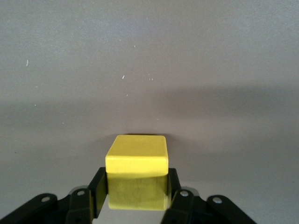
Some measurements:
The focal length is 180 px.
**Report the depth value at pixel (5, 133). Give it in inches. Use a full sentence.**
Pixel (5, 133) is at a depth of 8.1 inches.

**How far off is the block near (137, 170) from pixel (158, 119)? Give it in inches. Use a full sentence.**
The segment joining pixel (158, 119) and the block near (137, 170) has a length of 2.6 inches.

**Roughly how far is pixel (122, 128) from pixel (69, 205) in the actual scene? Give it in inches. Use a full sentence.**
The real-world distance between pixel (122, 128) and pixel (69, 205) is approximately 3.8 inches.

**How far does the camera sit from the block near (137, 170)? Give it in inches. Use a full sentence.**
The distance between the lens and the block near (137, 170) is 5.6 inches.

**Report the depth value at pixel (69, 205). Give it in inches. Use a full sentence.**
The camera is separated from pixel (69, 205) by 4.3 inches.

